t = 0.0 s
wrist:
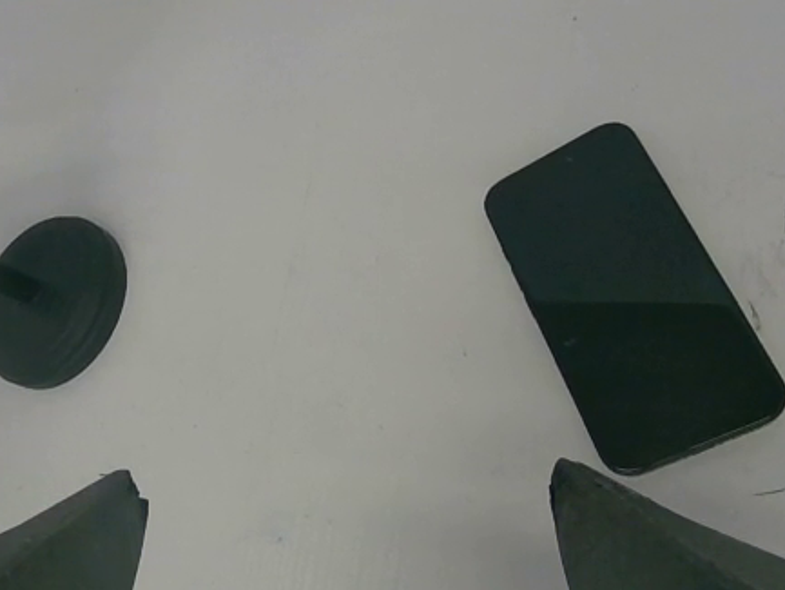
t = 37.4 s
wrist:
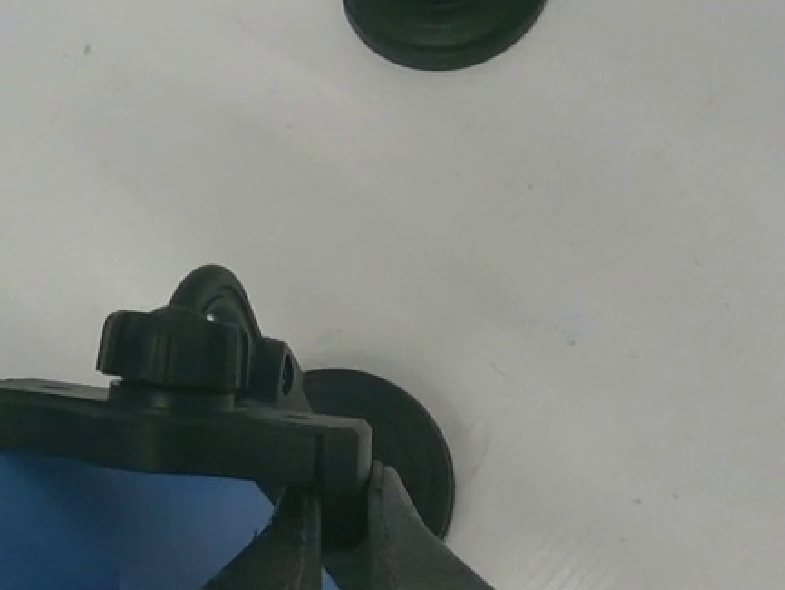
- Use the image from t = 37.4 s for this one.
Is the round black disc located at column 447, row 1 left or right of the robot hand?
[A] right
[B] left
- A
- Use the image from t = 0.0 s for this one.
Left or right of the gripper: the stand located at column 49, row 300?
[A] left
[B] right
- A
